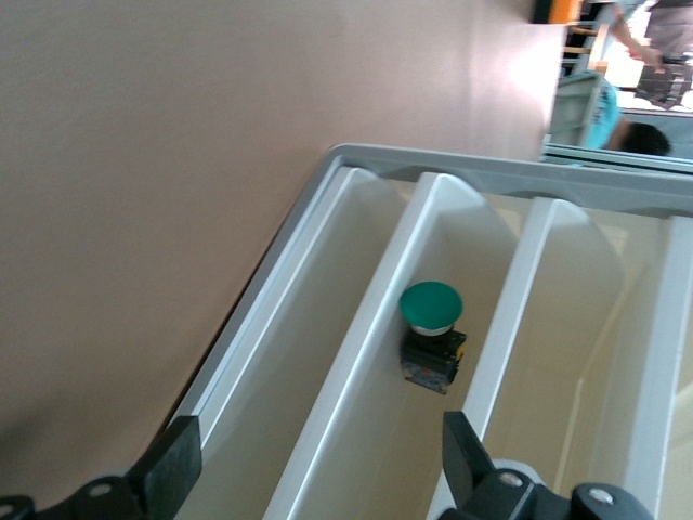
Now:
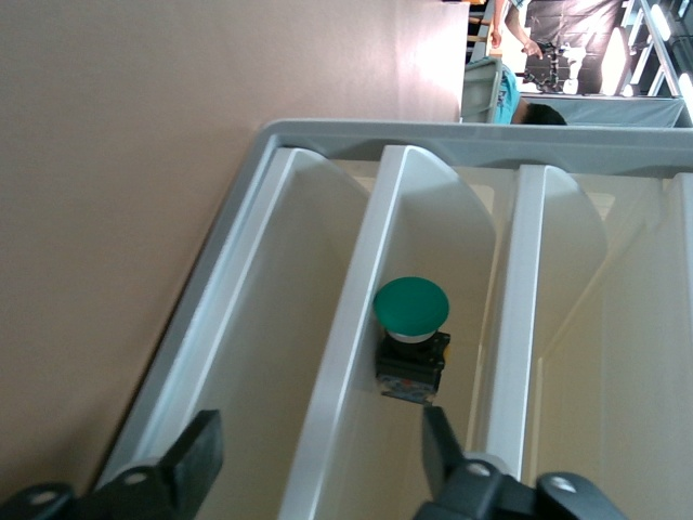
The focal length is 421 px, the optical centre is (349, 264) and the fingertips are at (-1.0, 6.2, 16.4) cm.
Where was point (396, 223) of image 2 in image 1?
[430, 236]
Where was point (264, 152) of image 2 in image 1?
[329, 169]
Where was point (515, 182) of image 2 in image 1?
[528, 211]
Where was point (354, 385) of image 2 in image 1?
[374, 370]
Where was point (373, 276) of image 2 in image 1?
[393, 280]
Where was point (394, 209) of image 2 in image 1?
[425, 225]
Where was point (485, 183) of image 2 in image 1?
[509, 208]
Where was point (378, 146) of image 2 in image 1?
[418, 172]
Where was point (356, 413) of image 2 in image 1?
[379, 394]
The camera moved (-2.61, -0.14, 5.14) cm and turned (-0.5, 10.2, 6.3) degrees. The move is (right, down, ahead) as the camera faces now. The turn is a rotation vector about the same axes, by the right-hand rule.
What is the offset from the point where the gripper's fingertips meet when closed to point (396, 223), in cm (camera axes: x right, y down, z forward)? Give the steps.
In image 1: (430, 236)
Lens distortion: small
Corrected for the turn = (430, 236) rotated by (0.5, -10.2, -6.3) degrees = (351, 228)
Shift in x = 351 − 396 = -45 px
Pixels from centre = 351 − 349 = 2 px
Depth = (focal length × move right − pixels from centre × move ahead) ÷ shift = (421 × (-2.61) − 2 × 5.14) ÷ (-45) = (-1098.81 − 10.28) ÷ (-45) = -1109.09 ÷ (-45) = 24.6 cm
Right of the camera = (x − centre x) × depth ÷ focal length = (396 − 349) × 24.6 ÷ 421 = 2.7 cm
Down from the camera = (y − centre y) × depth ÷ focal length = (223 − 264) × 24.6 ÷ 421 = -2.4 cm
From the fingertips = (right, down, depth) − fingertips = (2.7, -2.4, 24.6) − (-1.0, 6.2, 16.4) = (3.7, -8.6, 8.2) cm
Between the fingers? no
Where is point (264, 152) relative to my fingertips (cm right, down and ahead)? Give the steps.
In image 1: (329, 169)
Lens distortion: small
Corrected for the turn = (329, 169) rotated by (0.5, -10.2, -6.3) degrees = (241, 170)
Shift in x = 241 − 264 = -23 px
Pixels from centre = 241 − 349 = -108 px
Depth = (focal length × move right − pixels from centre × move ahead) ÷ shift = (421 × (-2.61) − (-108) × 5.14) ÷ (-23) = (-1098.81 − (-555.12)) ÷ (-23) = -543.69 ÷ (-23) = 23.6 cm
Right of the camera = (x − centre x) × depth ÷ focal length = (264 − 349) × 23.6 ÷ 421 = -4.8 cm
Down from the camera = (y − centre y) × depth ÷ focal length = (152 − 264) × 23.6 ÷ 421 = -6.3 cm
From the fingertips = (right, down, depth) − fingertips = (-4.8, -6.3, 23.6) − (-1.0, 6.2, 16.4) = (-3.8, -12.5, 7.2) cm
Between the fingers? no
